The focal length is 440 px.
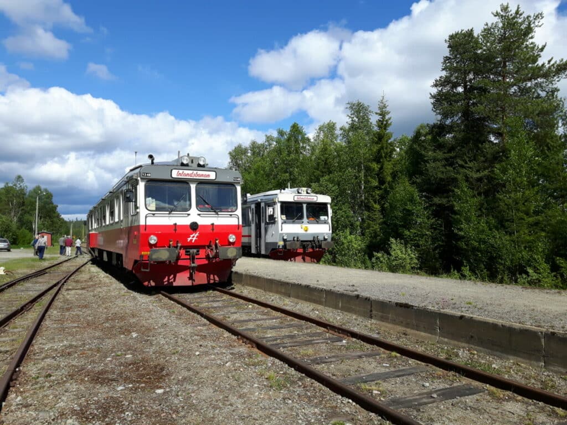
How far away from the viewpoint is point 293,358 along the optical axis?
210 inches

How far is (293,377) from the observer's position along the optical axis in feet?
16.2

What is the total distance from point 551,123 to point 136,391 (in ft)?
92.4

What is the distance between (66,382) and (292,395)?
8.14 ft

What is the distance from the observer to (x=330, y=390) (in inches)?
178

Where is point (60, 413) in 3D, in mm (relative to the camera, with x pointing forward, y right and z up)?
(3928, -1984, -1792)

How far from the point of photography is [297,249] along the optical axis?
19.6 meters

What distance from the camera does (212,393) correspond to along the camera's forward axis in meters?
4.42

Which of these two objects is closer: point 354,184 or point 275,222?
point 275,222

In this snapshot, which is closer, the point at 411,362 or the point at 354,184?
the point at 411,362

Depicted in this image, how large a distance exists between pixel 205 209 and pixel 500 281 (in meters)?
13.6

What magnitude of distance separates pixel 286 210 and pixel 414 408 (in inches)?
608

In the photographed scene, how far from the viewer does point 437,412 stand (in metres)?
3.96

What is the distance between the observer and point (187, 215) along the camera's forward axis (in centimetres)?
1119

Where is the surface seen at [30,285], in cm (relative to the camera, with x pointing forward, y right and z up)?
(1393, -800, -232)

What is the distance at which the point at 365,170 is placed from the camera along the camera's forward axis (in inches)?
1574

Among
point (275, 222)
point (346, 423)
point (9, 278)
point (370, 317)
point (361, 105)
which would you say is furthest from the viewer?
point (361, 105)

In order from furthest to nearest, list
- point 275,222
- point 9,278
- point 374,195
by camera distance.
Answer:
point 374,195
point 275,222
point 9,278

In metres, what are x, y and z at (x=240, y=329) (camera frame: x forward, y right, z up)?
(7.29, -0.71, -1.94)

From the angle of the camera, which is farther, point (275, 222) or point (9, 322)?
point (275, 222)

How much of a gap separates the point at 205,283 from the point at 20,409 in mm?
7695

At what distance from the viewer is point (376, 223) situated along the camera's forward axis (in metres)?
35.5

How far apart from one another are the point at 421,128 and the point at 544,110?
49.7ft
